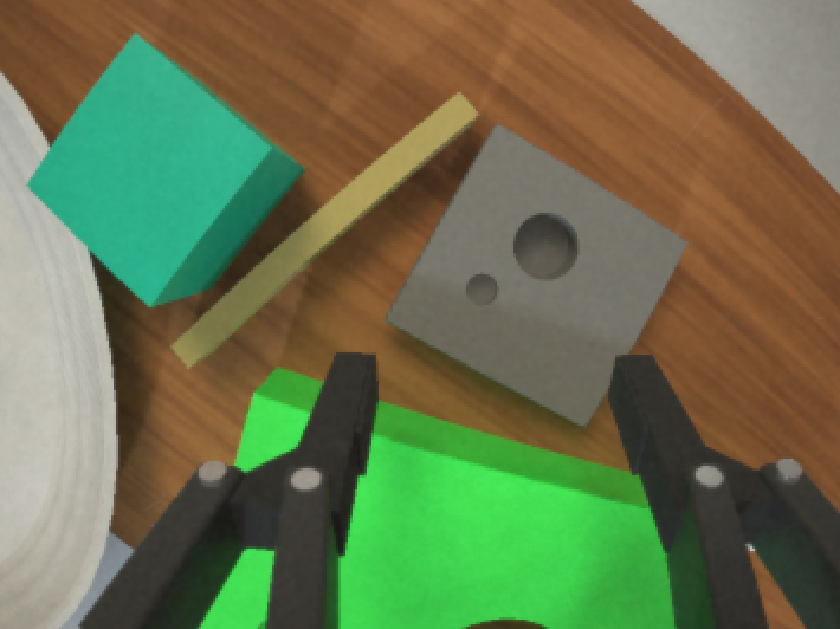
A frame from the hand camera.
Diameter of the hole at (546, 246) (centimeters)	2.0
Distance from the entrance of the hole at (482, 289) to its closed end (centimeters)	0.4
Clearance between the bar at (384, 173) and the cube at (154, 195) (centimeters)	0.7
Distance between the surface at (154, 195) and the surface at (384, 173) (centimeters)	6.5
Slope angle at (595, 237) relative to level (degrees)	0
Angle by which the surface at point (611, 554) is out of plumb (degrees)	90
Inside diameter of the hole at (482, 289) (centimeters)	1.0
